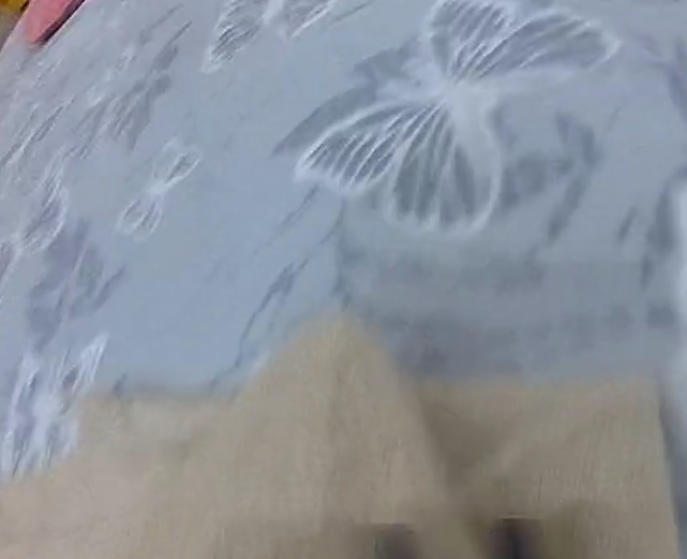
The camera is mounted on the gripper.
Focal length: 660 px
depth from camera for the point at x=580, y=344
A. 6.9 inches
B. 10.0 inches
A
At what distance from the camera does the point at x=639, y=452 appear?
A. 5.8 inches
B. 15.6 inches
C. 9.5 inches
A
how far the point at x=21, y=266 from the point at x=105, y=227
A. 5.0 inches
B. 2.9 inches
A
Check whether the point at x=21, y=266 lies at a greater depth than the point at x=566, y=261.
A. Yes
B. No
A
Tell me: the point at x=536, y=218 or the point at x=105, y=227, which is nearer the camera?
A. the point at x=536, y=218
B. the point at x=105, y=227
A
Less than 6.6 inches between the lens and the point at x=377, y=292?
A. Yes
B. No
B
